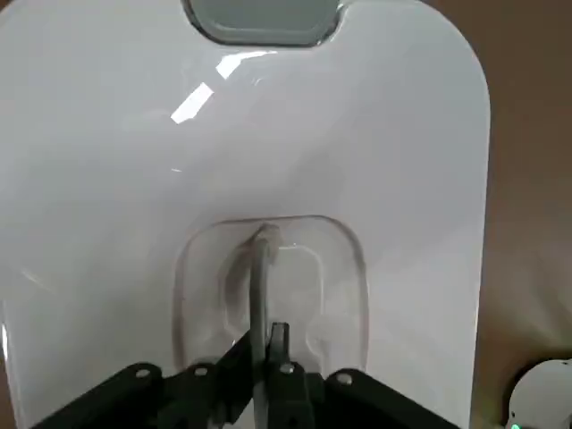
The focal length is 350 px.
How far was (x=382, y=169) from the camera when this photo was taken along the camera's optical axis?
186mm

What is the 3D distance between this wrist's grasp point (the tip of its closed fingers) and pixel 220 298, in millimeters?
31

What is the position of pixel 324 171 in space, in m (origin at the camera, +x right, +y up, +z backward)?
(0.019, 0.023, -0.175)

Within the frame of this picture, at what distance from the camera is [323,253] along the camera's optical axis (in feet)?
0.595

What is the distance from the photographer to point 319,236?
0.592ft

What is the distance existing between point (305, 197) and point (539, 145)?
37.6cm

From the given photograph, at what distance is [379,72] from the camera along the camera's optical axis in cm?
17.5

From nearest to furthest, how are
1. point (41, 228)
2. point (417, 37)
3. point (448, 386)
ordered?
point (41, 228)
point (417, 37)
point (448, 386)

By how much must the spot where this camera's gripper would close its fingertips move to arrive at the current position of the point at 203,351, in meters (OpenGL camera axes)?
(-0.033, -0.012, -0.014)

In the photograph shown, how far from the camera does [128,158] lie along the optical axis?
0.153 m

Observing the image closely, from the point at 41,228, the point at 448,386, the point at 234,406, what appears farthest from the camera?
the point at 448,386

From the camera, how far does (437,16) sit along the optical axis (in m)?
0.181

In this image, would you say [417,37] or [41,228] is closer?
[41,228]

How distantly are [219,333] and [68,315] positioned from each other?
68 mm

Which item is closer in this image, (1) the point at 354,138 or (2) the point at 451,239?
(1) the point at 354,138

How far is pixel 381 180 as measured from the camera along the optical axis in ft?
0.612

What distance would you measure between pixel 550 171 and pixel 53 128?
1.636 feet

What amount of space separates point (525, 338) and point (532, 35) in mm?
383

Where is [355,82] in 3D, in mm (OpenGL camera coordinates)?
(34, 66, -171)

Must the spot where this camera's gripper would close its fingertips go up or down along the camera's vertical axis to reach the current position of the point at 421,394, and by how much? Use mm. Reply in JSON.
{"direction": "down", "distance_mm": 63}

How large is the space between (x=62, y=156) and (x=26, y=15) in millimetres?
58

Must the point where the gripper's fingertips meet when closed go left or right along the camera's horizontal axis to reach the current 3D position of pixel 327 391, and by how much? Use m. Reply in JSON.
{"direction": "right", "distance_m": 0.021}

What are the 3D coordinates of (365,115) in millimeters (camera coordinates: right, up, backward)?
(40, 51, -177)

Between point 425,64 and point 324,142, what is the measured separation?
0.232 ft

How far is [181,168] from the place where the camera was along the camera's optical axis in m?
0.159

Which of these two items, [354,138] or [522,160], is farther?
[522,160]

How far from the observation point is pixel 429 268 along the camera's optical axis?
0.670 feet
